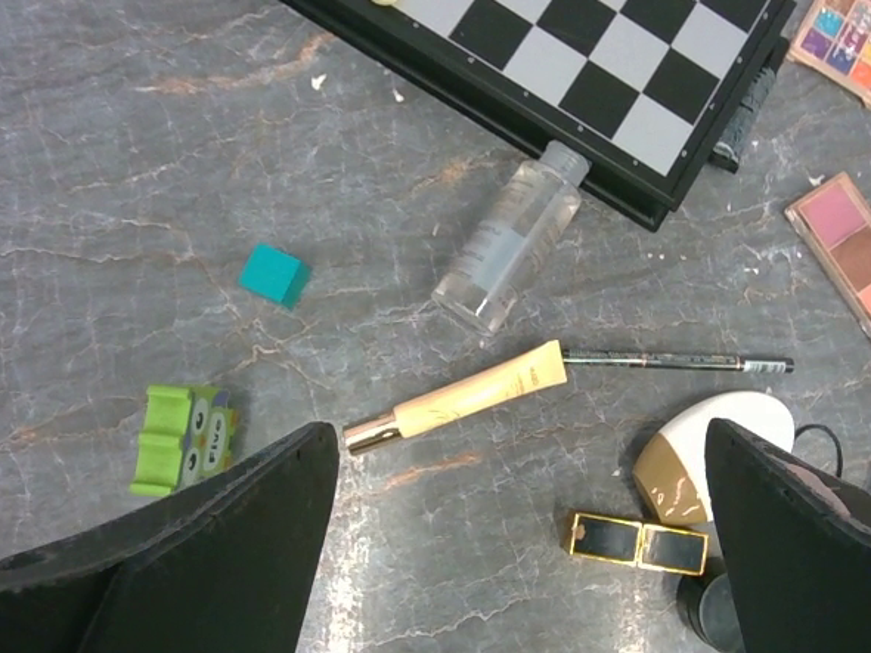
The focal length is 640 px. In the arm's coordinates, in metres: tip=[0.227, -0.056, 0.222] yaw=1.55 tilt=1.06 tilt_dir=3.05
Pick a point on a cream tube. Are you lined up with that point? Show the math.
Cream tube: at (532, 373)
Spot straight below the gripper: (477, 453)
Gap right in the image ≈ 0.029 m
Gap up in the image ≈ 0.044 m
Image right, in the arm's axes = (cos(yaw), sin(yaw)) = (cos(1.55), sin(1.55)) = (0.021, 1.000)
Image up, in the arm's axes = (-sin(yaw), cos(yaw)) = (-1.000, 0.021)
Move = gap right × image right + gap up × image up = 0.029 × (0.021, 1.000) + 0.044 × (-1.000, 0.021) = (-0.043, 0.030) m
Goal = tip + move = (0.227, -0.056) + (-0.043, 0.030) = (0.184, -0.026) m
Distance to move = √((-0.043)² + 0.030²) = 0.052 m
Lined up (within 0.02 m)? 0.052 ≥ 0.02, so no
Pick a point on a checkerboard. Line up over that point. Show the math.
Checkerboard: at (614, 77)
Spot straight below the gripper: (477, 453)
Gap right in the image ≈ 0.075 m
Gap up in the image ≈ 0.208 m
Image right, in the arm's axes = (cos(yaw), sin(yaw)) = (cos(1.55), sin(1.55)) = (0.021, 1.000)
Image up, in the arm's axes = (-sin(yaw), cos(yaw)) = (-1.000, 0.021)
Move = gap right × image right + gap up × image up = 0.075 × (0.021, 1.000) + 0.208 × (-1.000, 0.021) = (-0.206, 0.079) m
Goal = tip + move = (0.227, -0.056) + (-0.206, 0.079) = (0.021, 0.023) m
Distance to move = √((-0.206)² + 0.079²) = 0.221 m
Lined up before moving (within 0.02 m)? 0.221 ≥ 0.02, so no
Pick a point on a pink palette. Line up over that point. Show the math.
Pink palette: at (836, 222)
Spot straight below the gripper: (477, 453)
Gap right in the image ≈ 0.222 m
Gap up in the image ≈ 0.140 m
Image right, in the arm's axes = (cos(yaw), sin(yaw)) = (cos(1.55), sin(1.55)) = (0.021, 1.000)
Image up, in the arm's axes = (-sin(yaw), cos(yaw)) = (-1.000, 0.021)
Move = gap right × image right + gap up × image up = 0.222 × (0.021, 1.000) + 0.140 × (-1.000, 0.021) = (-0.135, 0.225) m
Goal = tip + move = (0.227, -0.056) + (-0.135, 0.225) = (0.092, 0.169) m
Distance to move = √((-0.135)² + 0.225²) = 0.262 m
Lined up before moving (within 0.02 m)? 0.262 ≥ 0.02, so no
